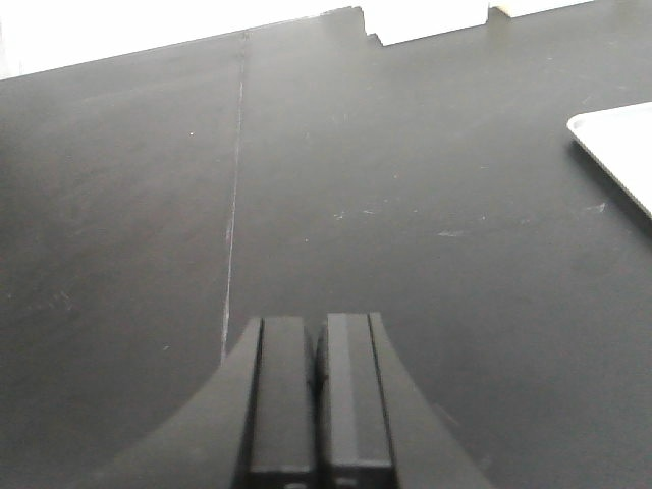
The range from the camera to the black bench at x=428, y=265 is 0.312 m.
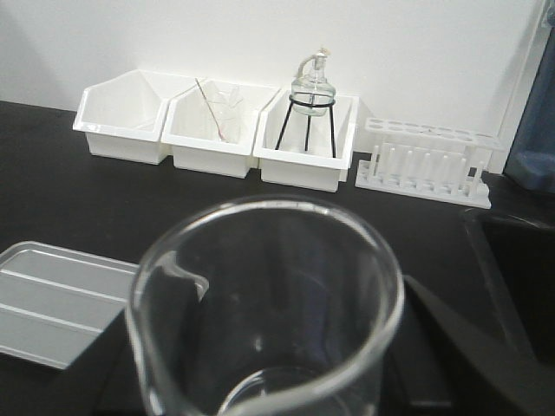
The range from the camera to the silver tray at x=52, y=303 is 0.436 m.
